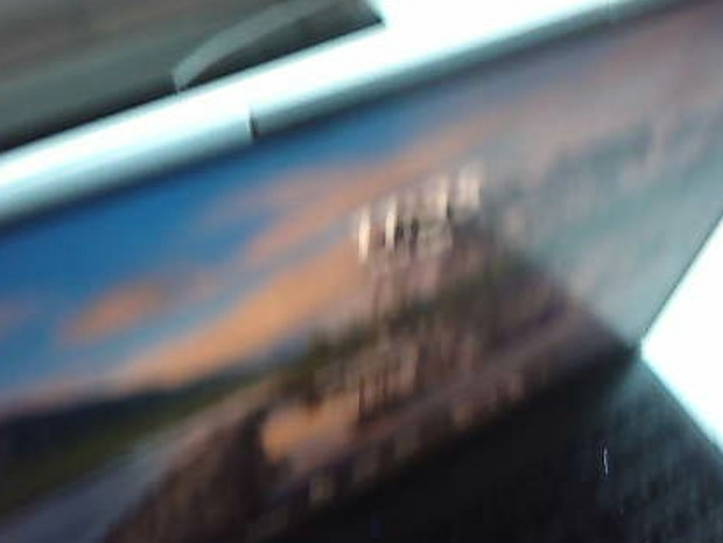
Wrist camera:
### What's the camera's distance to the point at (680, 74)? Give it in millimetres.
approx. 220 millimetres

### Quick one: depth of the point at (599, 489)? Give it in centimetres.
approx. 37.4 centimetres

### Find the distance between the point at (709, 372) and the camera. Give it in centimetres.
approx. 44.5 centimetres

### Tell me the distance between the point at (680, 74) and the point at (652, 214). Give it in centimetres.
approx. 7.8 centimetres

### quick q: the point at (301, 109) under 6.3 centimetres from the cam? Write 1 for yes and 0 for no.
0

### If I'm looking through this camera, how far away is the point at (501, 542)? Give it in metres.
approx. 0.354 metres

